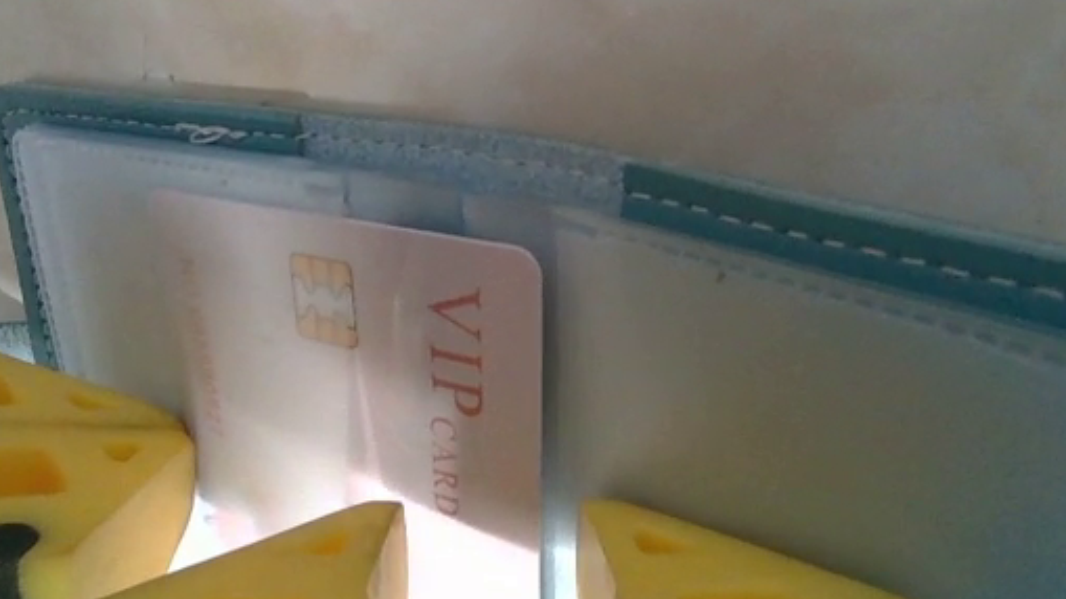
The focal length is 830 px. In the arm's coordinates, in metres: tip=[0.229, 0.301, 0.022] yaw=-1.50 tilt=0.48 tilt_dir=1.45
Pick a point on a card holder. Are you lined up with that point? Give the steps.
Card holder: pixel (909, 403)
Going straight down, the gripper lands at: (509, 518)
Error right in the picture ≈ 0.039 m
Error up in the picture ≈ 0.023 m
Picture right, in the arm's axes = (cos(yaw), sin(yaw)) = (cos(-1.50), sin(-1.50)) = (0.071, -0.997)
Picture up, in the arm's axes = (-sin(yaw), cos(yaw)) = (0.997, 0.071)
Move = error right × picture right + error up × picture up = 0.039 × (0.071, -0.997) + 0.023 × (0.997, 0.071) = (0.026, -0.037) m
New position = tip + move = (0.229, 0.301) + (0.026, -0.037) = (0.255, 0.264) m
Length of the move = √(0.026² + (-0.037)²) = 0.045 m
Lined up (within 0.02 m)? 0.045 ≥ 0.02, so no
